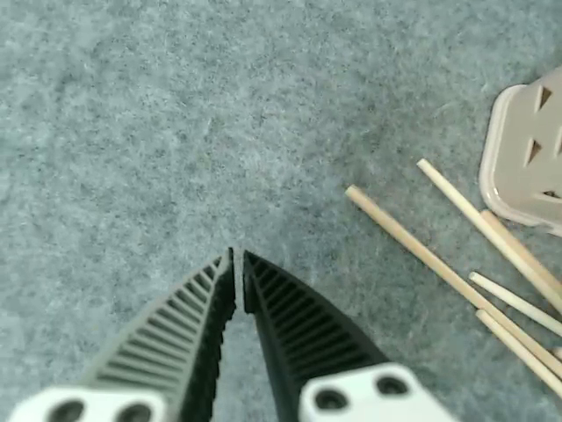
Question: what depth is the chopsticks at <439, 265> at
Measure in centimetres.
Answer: Around 16 centimetres.

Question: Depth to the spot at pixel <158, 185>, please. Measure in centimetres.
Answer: Roughly 15 centimetres.

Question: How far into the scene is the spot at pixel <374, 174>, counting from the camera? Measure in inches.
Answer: That's 6 inches.

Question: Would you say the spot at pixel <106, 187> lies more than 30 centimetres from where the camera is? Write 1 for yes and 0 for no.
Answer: 0

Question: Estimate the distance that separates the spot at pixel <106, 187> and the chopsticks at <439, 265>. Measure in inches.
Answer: Roughly 5 inches.

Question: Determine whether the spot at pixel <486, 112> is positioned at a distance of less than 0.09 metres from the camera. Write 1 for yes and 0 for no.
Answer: 0

